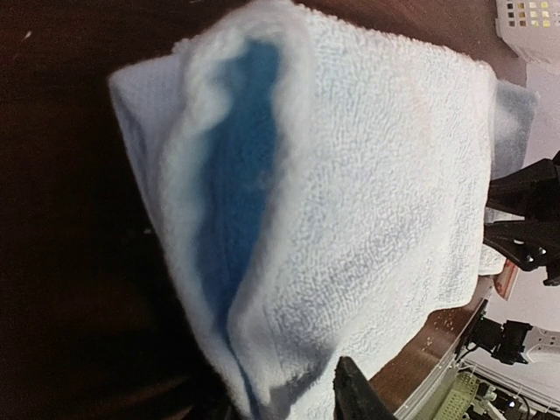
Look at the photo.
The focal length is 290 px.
From where this photo was taken, how far away is the spot at column 336, row 319?

Approx. 95 millimeters.

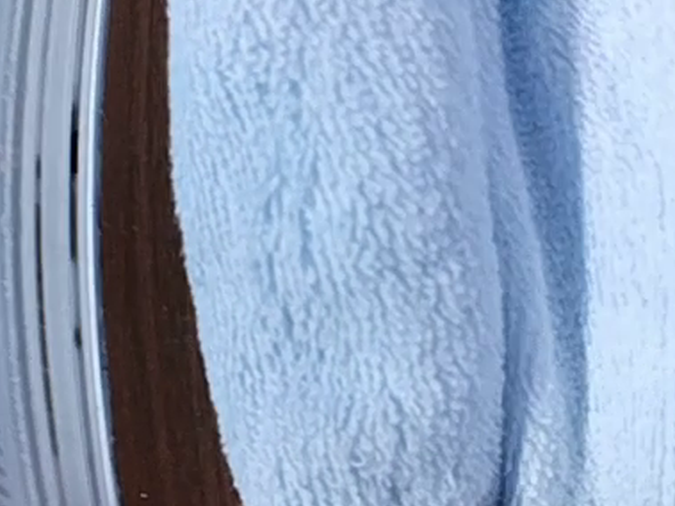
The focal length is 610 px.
From where this photo was taken, how far away is the spot at column 492, row 136?

Approx. 80 millimeters.

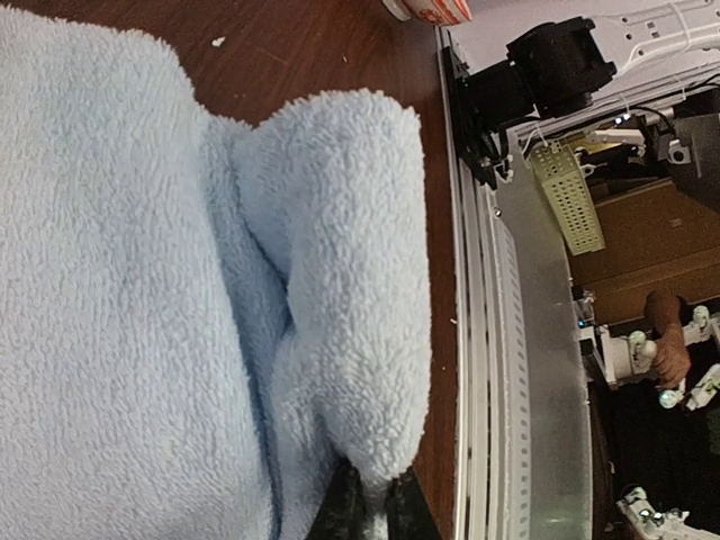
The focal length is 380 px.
From where this photo was taken, how far away is the spot at column 293, row 451?

Approx. 83 millimeters.

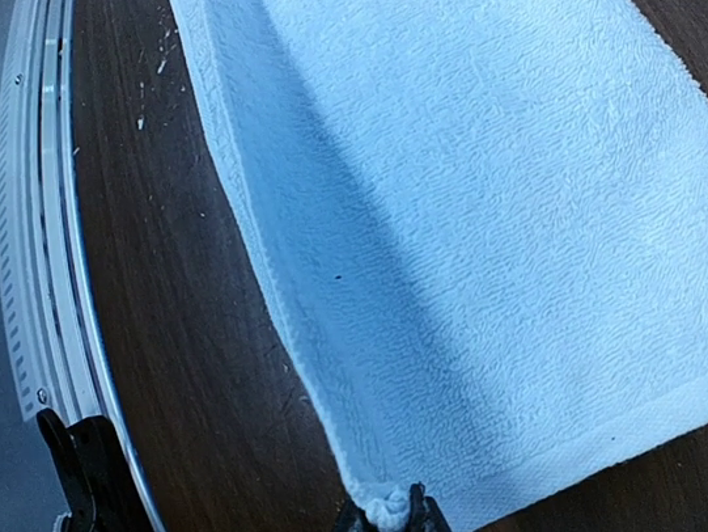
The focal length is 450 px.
From where this photo was taken, how far away is the spot at column 579, row 300?

Approx. 117 millimeters.

